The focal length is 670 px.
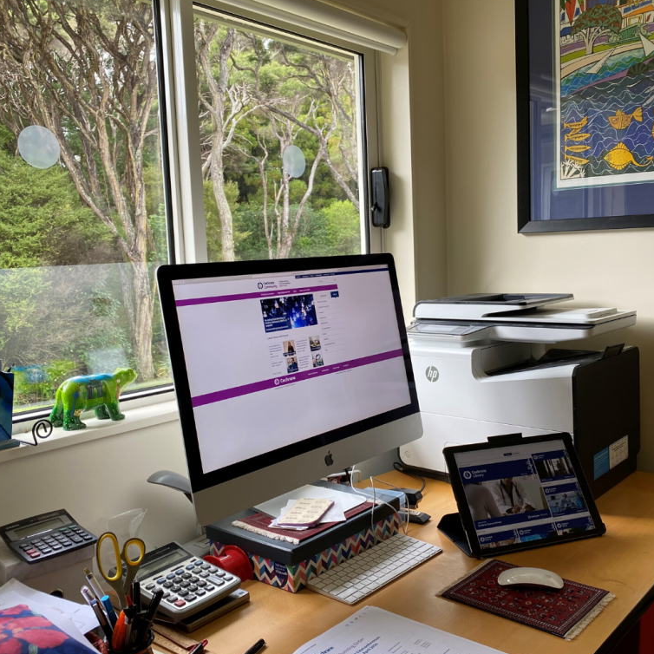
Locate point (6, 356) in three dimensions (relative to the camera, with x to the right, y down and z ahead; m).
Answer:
(-0.58, 0.05, 1.21)

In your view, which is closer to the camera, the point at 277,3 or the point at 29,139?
the point at 29,139

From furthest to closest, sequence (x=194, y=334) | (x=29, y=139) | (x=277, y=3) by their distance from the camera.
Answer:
(x=277, y=3)
(x=29, y=139)
(x=194, y=334)

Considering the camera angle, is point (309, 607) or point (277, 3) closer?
point (309, 607)

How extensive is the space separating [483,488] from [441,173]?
1085 millimetres

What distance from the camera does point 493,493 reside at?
128 cm

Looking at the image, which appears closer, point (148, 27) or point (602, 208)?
point (148, 27)

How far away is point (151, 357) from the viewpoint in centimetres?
144

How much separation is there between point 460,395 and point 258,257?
591 millimetres

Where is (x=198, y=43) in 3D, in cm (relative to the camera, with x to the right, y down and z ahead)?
(-29, -64, 150)

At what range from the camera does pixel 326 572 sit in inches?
45.4

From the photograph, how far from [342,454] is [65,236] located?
0.68 m

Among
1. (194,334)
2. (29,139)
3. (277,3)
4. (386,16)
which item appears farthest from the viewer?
(386,16)

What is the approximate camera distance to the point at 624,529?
133cm

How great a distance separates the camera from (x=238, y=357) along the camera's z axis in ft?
3.59

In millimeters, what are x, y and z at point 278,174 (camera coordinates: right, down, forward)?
(-123, -388, 1697)

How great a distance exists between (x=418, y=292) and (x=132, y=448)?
99 cm

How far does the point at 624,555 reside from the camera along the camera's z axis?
1212 mm

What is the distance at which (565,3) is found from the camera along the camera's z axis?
175 centimetres

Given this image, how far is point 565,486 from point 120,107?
118 cm

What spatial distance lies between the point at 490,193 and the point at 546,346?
0.47 m

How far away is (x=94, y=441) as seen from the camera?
123 cm

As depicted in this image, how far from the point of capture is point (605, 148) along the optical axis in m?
1.72
